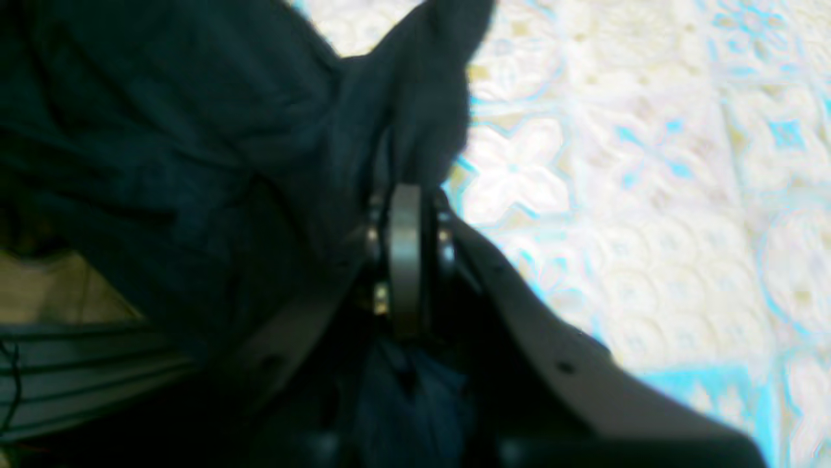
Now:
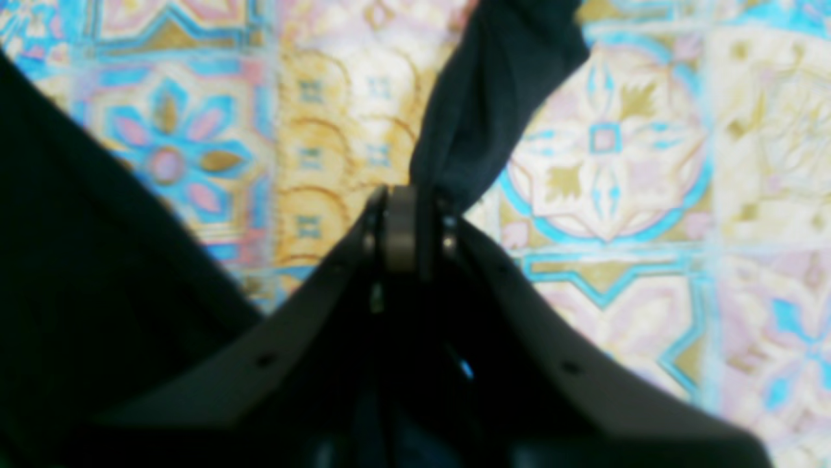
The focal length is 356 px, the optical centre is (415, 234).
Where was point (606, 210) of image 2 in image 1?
[498, 83]
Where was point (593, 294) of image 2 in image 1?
[496, 130]
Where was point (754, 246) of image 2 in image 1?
[588, 93]
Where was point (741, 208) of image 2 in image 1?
[577, 73]
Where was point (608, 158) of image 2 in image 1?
[495, 55]
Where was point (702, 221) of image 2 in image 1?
[555, 83]
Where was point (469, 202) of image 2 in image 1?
[416, 84]
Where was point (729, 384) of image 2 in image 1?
[586, 173]
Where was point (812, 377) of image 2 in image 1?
[638, 164]
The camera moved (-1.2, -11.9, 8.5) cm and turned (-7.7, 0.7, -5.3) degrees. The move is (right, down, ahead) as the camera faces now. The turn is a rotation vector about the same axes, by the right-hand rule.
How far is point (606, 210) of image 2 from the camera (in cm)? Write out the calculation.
Match in image 1: (498, 83)
Lens distortion: small
With the camera's turn undone = (498, 83) rotated by (7.7, -0.7, 5.3) degrees = (516, 32)
Disparity in y = 32 - 210 = -178 px
Pixels from centre = 32 - 234 = -202 px
Depth = (focal length * move down - pixels from centre * move ahead) / disparity = (356 * (-11.9) - (-202) * 8.5) / (-178) = (-4236.4 - (-1717)) / (-178) = -2519.4 / (-178) = 14.2 cm
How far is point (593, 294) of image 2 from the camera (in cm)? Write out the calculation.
Match in image 1: (496, 130)
Lens distortion: small
With the camera's turn undone = (496, 130) rotated by (7.7, -0.7, 5.3) degrees = (507, 84)
Disparity in y = 84 - 294 = -210 px
Pixels from centre = 84 - 234 = -150 px
Depth = (focal length * move down - pixels from centre * move ahead) / disparity = (356 * (-11.9) - (-150) * 8.5) / (-210) = (-4236.4 - (-1275)) / (-210) = -2961.4 / (-210) = 14.1 cm
